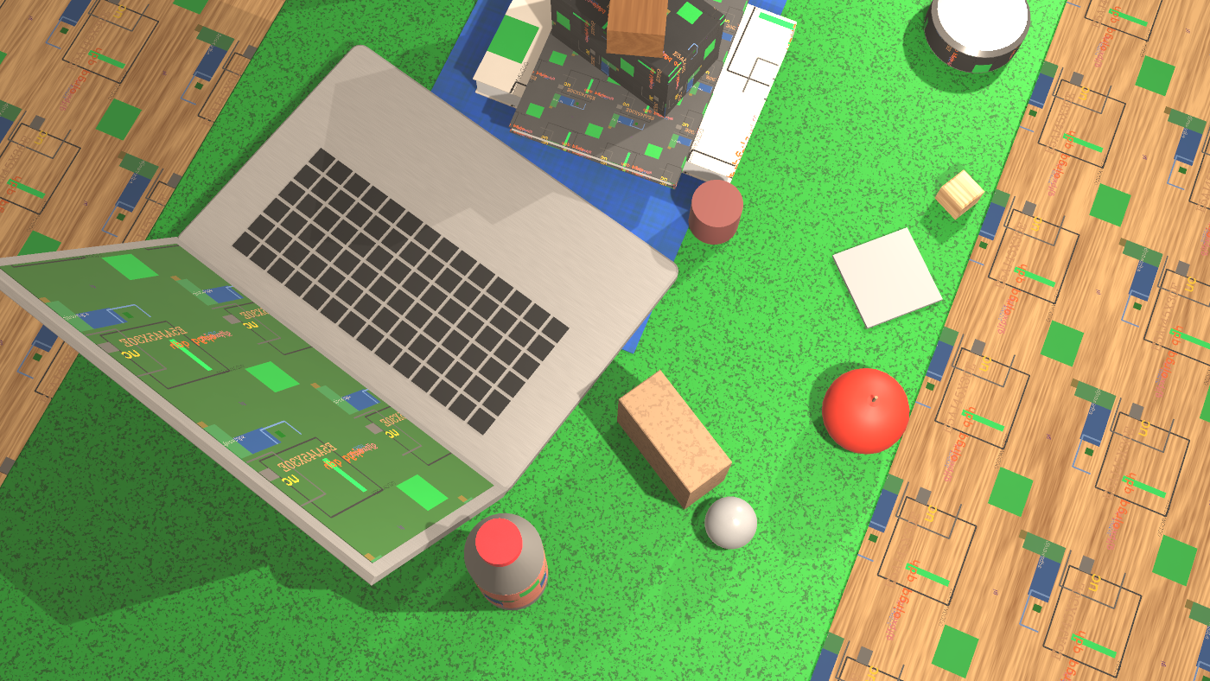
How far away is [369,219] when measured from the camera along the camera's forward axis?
1090 mm

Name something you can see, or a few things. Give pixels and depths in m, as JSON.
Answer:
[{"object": "cube", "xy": [959, 194], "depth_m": 1.086}, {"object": "cylinder", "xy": [715, 212], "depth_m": 1.065}]

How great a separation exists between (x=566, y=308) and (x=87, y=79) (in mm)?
1242

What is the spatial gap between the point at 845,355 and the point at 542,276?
25.4 cm

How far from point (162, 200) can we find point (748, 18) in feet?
3.635

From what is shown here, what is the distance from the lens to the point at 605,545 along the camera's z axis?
1.022 metres

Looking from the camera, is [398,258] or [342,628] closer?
[342,628]

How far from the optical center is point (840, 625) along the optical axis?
175.2cm

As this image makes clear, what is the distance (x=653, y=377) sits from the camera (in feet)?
3.254

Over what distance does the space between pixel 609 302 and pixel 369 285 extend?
0.196 meters

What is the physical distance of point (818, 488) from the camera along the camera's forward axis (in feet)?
3.401

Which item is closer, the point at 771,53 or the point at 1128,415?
the point at 771,53

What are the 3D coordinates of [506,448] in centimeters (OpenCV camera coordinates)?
(-7.7, 8.4, 103.2)

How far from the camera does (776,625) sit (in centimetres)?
100.4

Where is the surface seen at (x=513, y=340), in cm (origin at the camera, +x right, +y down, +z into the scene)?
(-7.3, 0.0, 105.8)

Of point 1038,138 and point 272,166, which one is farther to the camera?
point 1038,138

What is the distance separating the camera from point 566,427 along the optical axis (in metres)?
1.050

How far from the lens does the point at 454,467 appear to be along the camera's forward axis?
1003 mm
